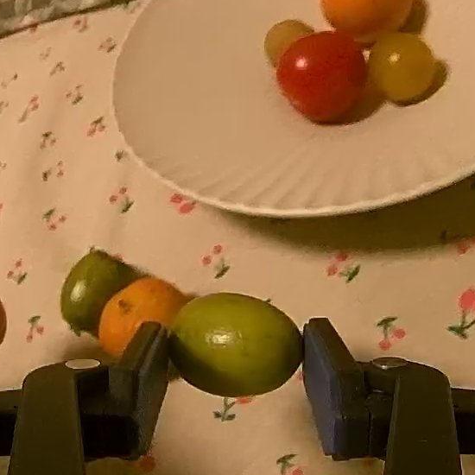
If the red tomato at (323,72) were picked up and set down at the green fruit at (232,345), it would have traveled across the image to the left.
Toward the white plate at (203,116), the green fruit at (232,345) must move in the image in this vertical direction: up.
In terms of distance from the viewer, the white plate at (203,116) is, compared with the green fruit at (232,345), farther.
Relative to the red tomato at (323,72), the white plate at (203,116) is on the left in the image.
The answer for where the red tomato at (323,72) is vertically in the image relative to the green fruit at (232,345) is up.
